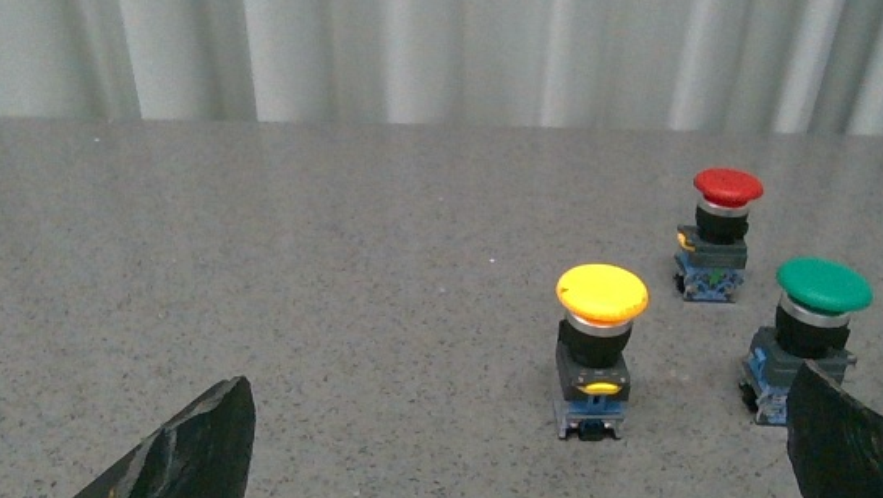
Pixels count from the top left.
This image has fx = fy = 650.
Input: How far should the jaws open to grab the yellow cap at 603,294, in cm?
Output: 3.7 cm.
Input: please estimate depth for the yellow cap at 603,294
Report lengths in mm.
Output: 274 mm.
